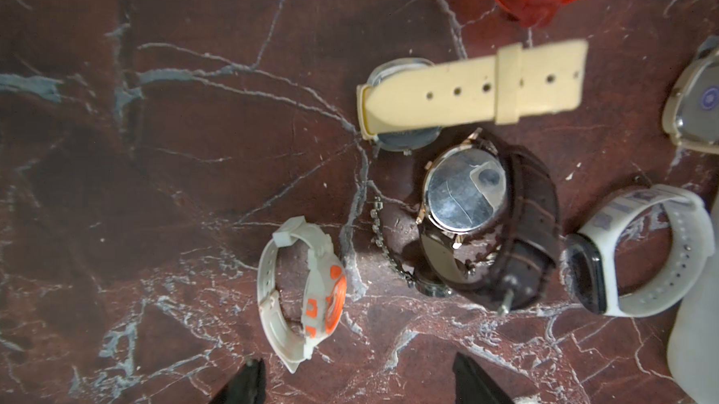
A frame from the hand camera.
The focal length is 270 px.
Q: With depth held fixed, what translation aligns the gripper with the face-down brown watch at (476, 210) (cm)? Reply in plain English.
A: The offset is 5.6 centimeters to the right and 3.2 centimeters up.
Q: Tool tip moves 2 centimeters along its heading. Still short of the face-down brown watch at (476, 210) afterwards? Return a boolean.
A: true
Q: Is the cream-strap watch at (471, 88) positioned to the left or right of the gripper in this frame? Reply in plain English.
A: From what I can see, right.
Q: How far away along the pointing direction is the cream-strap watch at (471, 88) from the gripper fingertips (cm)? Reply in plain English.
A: 1.4 centimeters in the pointing direction.
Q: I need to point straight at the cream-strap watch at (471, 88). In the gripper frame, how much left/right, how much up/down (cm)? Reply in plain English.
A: The sideways and vertical offset from the gripper's axis to the cream-strap watch at (471, 88) is 2.9 centimeters to the right and 8.4 centimeters up.
